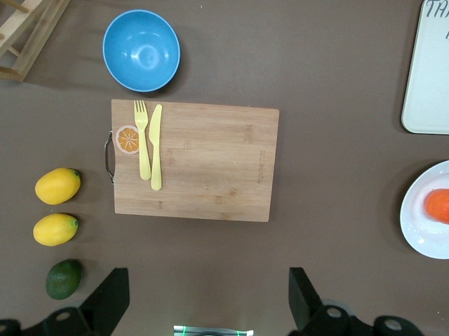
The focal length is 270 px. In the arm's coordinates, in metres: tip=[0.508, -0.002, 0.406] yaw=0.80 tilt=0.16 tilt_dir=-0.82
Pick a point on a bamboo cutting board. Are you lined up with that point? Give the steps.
Bamboo cutting board: at (219, 147)
Spot straight below the gripper: (222, 152)
Gap right in the image ≈ -0.006 m
Gap up in the image ≈ 0.011 m
Image right, in the arm's axes = (cos(yaw), sin(yaw)) = (cos(0.80), sin(0.80)) = (0.697, 0.717)
Image up, in the arm's axes = (-sin(yaw), cos(yaw)) = (-0.717, 0.697)
Move = gap right × image right + gap up × image up = -0.006 × (0.697, 0.717) + 0.011 × (-0.717, 0.697) = (-0.012, 0.003) m
Target = tip + move = (0.508, -0.002) + (-0.012, 0.003) = (0.496, 0.001) m
Distance to move = √((-0.012)² + 0.003²) = 0.012 m
Lined up (within 0.02 m)? 0.012 < 0.02, so yes
